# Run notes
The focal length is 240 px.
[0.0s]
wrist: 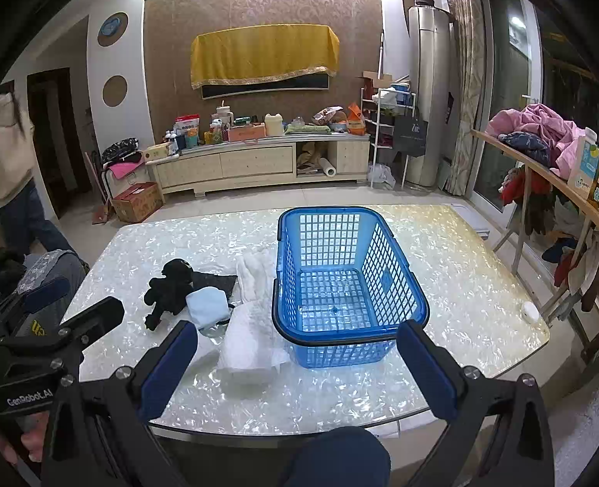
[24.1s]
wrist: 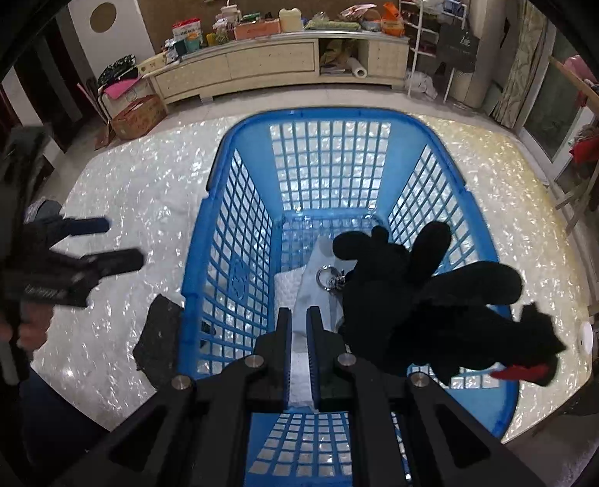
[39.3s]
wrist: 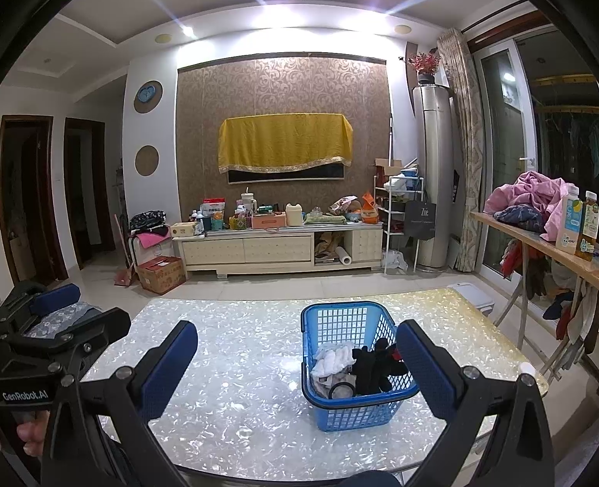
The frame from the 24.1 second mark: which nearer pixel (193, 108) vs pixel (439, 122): pixel (439, 122)
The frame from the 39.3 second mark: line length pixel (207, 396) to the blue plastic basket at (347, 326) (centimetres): 34.3
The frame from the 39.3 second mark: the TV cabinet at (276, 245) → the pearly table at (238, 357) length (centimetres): 137.6
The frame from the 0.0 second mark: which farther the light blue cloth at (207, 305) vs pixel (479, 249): pixel (479, 249)
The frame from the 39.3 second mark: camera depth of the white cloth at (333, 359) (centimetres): 39.0
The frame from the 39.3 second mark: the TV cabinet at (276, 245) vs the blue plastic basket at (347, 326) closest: blue plastic basket
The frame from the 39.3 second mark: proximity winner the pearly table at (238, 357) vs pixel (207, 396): pixel (207, 396)
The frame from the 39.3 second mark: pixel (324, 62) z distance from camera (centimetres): 178.1
